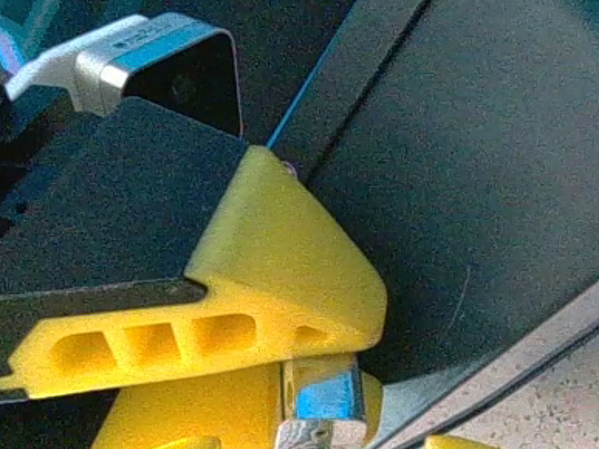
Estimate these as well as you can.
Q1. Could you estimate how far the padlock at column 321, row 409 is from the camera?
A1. Approx. 10.6 centimeters

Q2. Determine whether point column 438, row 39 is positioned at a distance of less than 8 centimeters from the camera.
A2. No

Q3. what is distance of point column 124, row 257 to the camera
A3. Approx. 9.2 centimeters

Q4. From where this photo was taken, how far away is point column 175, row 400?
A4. Approx. 13.1 centimeters

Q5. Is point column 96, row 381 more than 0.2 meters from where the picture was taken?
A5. No

